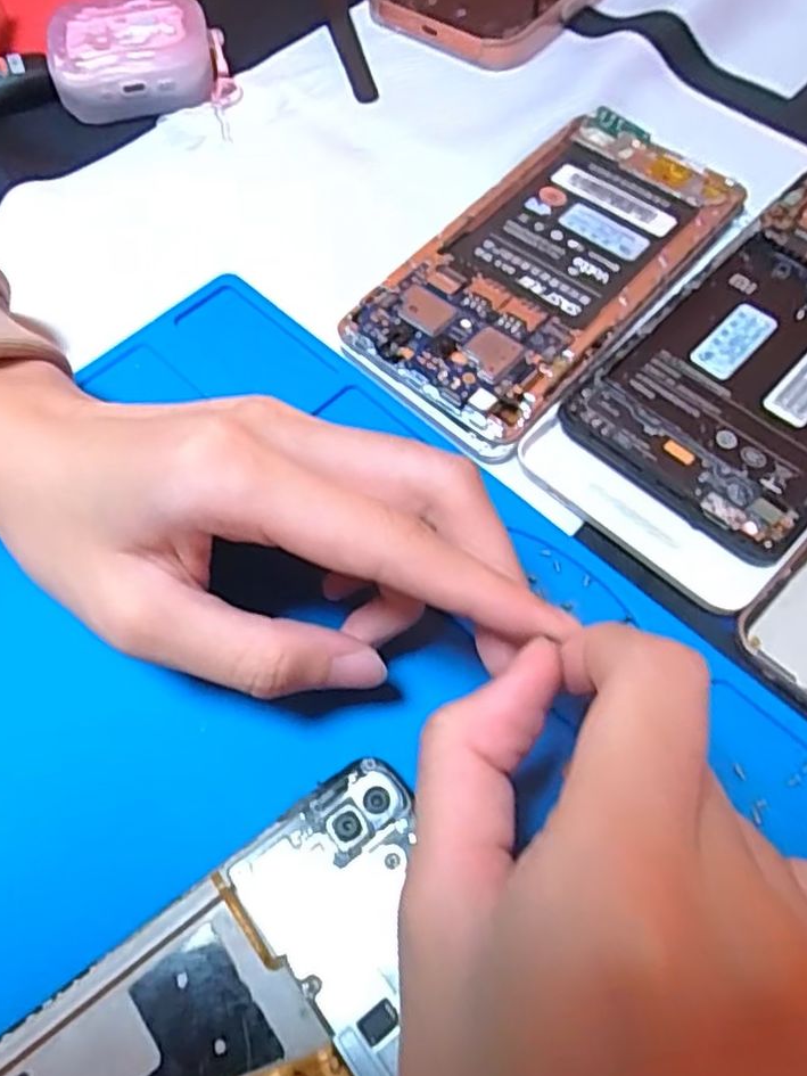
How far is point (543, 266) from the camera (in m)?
0.26
